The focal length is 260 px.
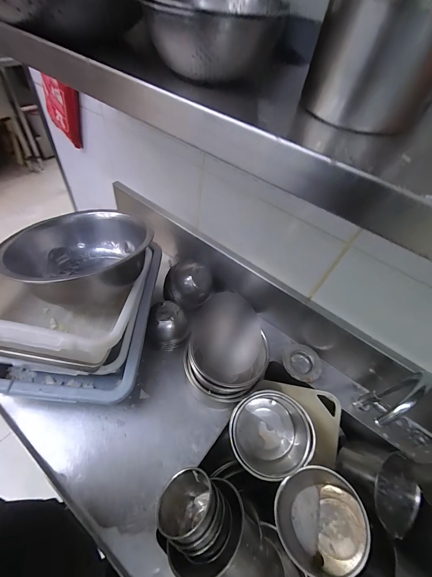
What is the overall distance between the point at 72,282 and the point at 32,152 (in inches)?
90.23

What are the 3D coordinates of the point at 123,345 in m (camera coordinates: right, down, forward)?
(-0.225, 0.139, 0.600)

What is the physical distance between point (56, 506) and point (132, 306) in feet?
1.284

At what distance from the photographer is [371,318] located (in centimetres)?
66.4

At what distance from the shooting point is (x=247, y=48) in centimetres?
31.9

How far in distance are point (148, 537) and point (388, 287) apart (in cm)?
73.3

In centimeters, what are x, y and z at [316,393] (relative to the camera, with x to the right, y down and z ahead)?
(28.0, 29.9, 74.0)

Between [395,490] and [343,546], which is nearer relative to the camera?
[343,546]

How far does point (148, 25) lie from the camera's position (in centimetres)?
33.9

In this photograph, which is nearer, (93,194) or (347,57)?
(347,57)

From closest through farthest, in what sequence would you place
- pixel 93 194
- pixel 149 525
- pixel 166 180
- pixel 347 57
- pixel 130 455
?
pixel 347 57
pixel 149 525
pixel 130 455
pixel 166 180
pixel 93 194

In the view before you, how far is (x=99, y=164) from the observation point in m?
1.039

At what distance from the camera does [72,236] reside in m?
0.717

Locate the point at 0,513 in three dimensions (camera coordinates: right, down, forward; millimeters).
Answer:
(-344, 357, 373)

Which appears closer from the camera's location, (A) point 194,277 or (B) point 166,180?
(A) point 194,277

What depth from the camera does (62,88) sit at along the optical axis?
722 mm

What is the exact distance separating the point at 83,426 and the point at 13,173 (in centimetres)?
246.0

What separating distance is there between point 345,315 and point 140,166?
0.886 metres

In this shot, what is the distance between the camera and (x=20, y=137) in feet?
6.627

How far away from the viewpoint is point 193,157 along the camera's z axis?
920 millimetres

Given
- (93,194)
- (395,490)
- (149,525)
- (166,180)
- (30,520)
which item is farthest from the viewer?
(93,194)

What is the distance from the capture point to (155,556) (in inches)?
18.94

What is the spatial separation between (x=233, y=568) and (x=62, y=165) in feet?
4.719
